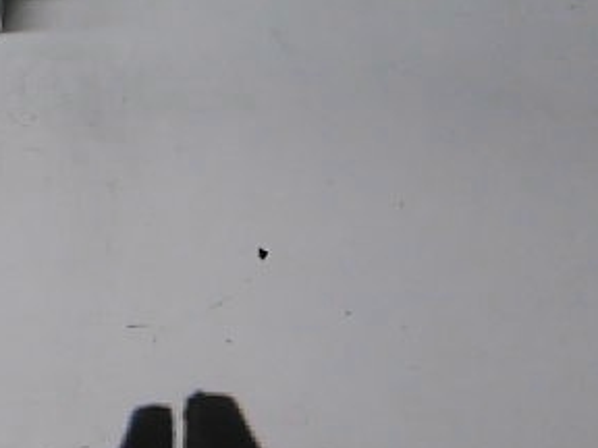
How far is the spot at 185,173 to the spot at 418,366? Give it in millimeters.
Around 121 mm.
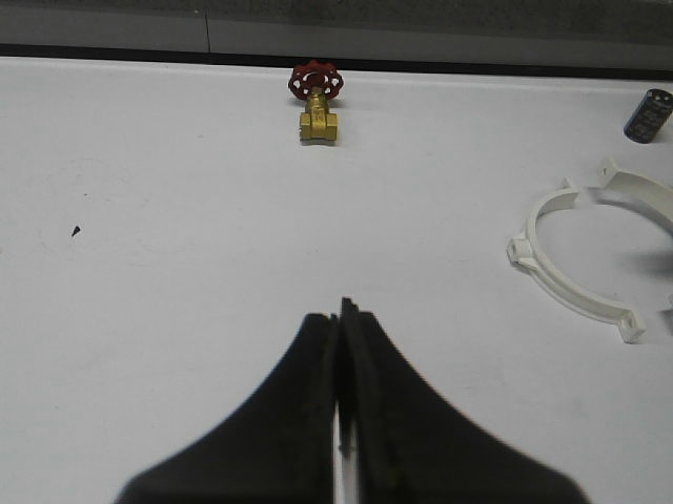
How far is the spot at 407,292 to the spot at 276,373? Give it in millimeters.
Around 299 mm.
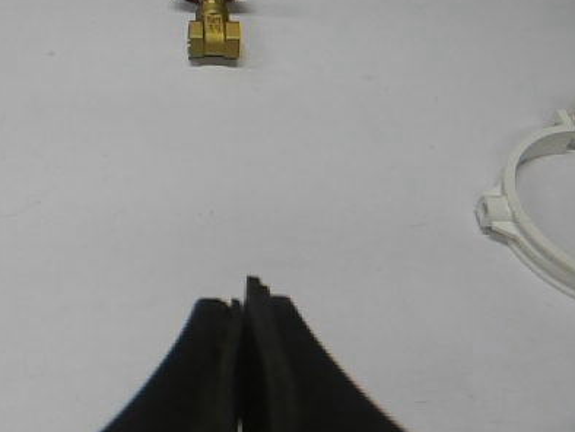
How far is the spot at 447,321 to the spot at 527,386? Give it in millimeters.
Around 47 mm.
